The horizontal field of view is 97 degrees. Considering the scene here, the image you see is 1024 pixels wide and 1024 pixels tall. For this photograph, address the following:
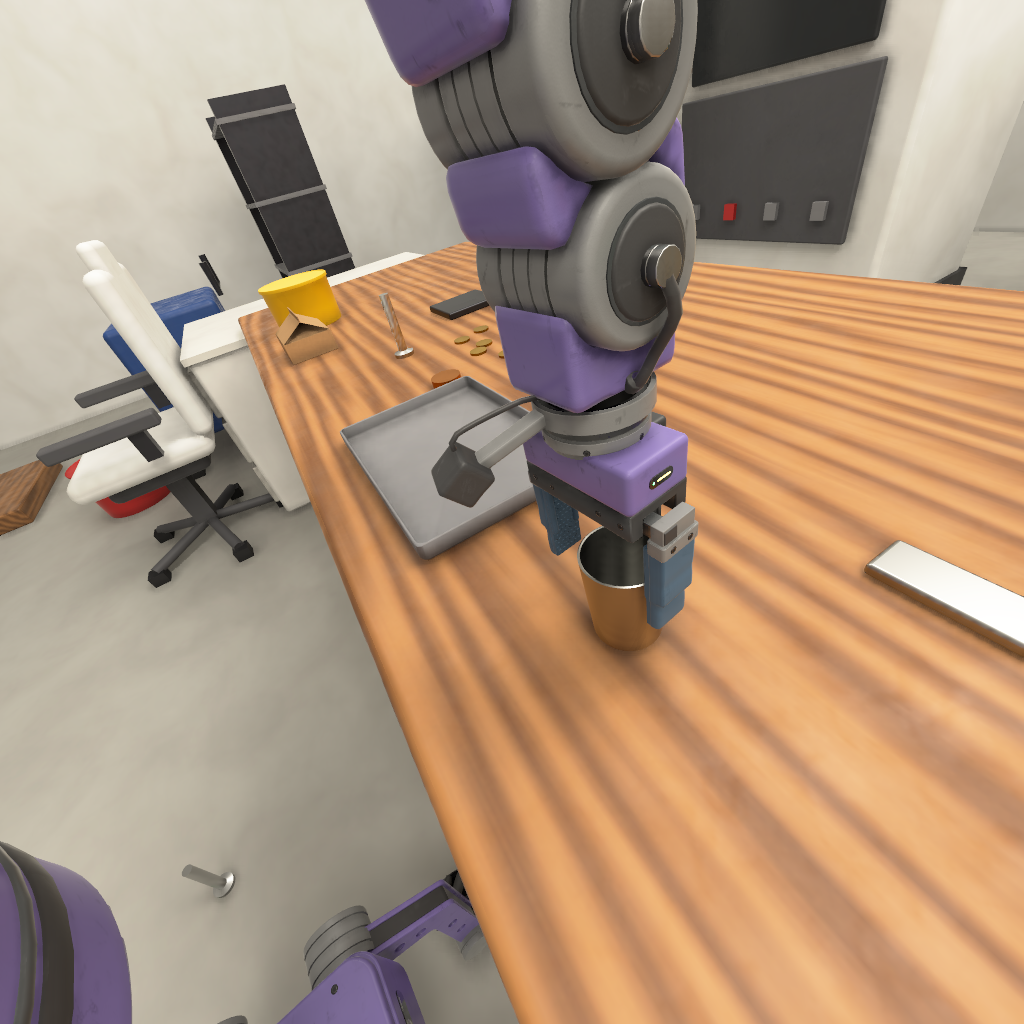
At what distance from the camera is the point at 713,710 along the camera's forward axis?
0.312 metres

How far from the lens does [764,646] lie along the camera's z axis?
0.340 metres

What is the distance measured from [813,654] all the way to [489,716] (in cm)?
24.2

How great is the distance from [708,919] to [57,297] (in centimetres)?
518.2

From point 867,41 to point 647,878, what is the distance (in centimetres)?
269.3

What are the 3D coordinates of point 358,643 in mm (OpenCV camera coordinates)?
(-487, 418, 1431)

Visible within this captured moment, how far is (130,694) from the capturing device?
1461mm

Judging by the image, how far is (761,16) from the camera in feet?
6.174

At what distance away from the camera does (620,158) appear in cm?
15.5

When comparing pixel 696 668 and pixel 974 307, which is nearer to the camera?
pixel 696 668

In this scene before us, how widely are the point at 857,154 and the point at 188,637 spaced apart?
3184mm

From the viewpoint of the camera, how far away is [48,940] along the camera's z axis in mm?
210

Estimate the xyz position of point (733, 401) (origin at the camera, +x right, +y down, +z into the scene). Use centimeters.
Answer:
(29.6, -14.8, 60.3)

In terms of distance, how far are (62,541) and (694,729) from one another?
317.3 centimetres

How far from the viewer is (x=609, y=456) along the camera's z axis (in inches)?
9.61

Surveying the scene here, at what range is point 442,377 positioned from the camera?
83.7 centimetres

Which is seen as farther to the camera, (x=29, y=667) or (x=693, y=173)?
(x=693, y=173)

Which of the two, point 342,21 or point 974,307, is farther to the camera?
point 342,21

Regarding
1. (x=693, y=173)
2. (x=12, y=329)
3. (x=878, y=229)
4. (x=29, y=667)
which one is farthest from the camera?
(x=12, y=329)

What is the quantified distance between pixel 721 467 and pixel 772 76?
2.529m

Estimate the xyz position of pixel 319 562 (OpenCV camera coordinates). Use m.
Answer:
(-0.759, 0.199, 1.778)

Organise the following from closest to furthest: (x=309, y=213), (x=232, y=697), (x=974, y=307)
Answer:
(x=974, y=307) → (x=232, y=697) → (x=309, y=213)

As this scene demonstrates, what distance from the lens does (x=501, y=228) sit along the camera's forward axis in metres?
0.180
